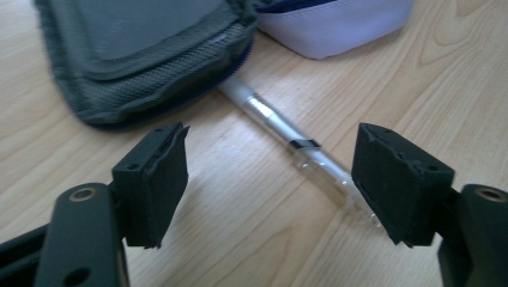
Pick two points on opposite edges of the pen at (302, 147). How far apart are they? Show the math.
Physical size ~ 1.2 cm
Opposite edges: (294, 156), (311, 139)
Size in the image = sqrt((311 - 294)**2 + (156 - 139)**2) = 24 px
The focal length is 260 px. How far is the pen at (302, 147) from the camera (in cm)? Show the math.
Depth = focal length * physical size / size in the image = 260 * 1.2 / 24 = 13.0 cm
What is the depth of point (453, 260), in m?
0.07
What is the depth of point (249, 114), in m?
0.14
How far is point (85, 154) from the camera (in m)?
0.12
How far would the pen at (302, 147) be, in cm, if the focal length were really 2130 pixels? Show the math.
Depth = focal length * physical size / size in the image = 2130 * 1.2 / 24 = 106.5 cm
